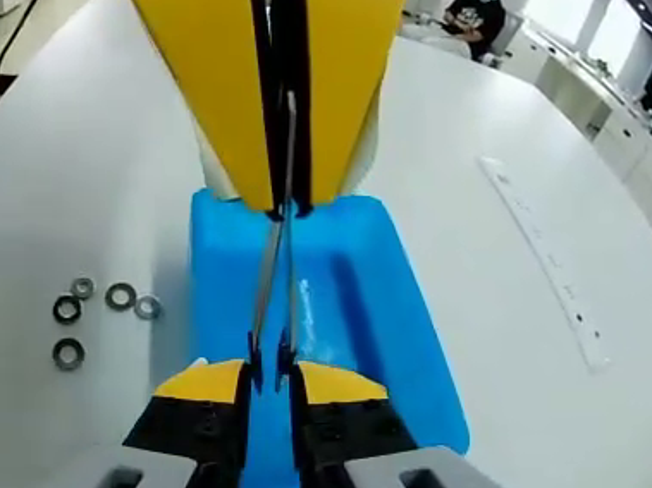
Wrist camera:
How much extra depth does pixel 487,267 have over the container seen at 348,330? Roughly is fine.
87 millimetres.

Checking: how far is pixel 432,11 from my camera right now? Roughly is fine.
3690 millimetres.

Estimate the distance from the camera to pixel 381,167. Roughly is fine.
354 millimetres.

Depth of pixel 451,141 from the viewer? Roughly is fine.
445 millimetres.

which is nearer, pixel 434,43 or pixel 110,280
Pixel 110,280.

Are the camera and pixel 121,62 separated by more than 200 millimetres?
Yes.

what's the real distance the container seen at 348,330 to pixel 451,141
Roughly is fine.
323 millimetres.

